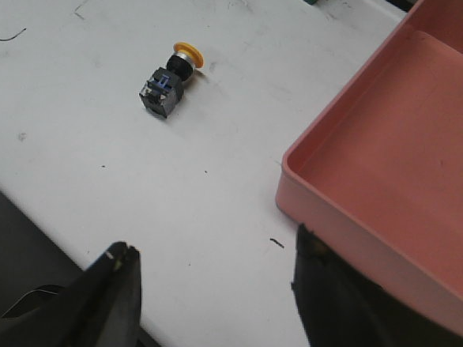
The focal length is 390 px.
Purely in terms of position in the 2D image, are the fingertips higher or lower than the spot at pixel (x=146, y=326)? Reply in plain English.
In the 2D image, the fingertips appear higher than the spot at pixel (x=146, y=326).
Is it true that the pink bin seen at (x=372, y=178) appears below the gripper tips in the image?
No.
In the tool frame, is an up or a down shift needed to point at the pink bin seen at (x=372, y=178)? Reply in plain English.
In the tool frame, the vertical direction toward the pink bin seen at (x=372, y=178) is down.
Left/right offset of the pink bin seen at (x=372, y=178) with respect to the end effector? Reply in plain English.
The left-right offset of the pink bin seen at (x=372, y=178) with respect to the end effector is 6.4 inches to the right.
